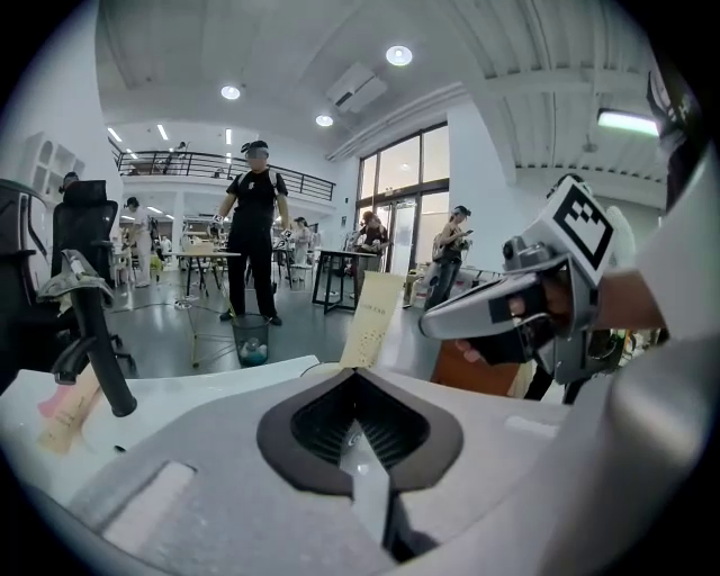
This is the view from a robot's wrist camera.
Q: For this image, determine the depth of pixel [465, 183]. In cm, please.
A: 277.4
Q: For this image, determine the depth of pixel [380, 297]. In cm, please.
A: 18.2
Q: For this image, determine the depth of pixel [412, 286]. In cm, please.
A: 293.4
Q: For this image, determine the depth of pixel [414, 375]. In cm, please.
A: 103.6
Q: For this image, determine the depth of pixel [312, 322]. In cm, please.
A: 169.9
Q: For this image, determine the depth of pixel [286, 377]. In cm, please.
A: 26.6
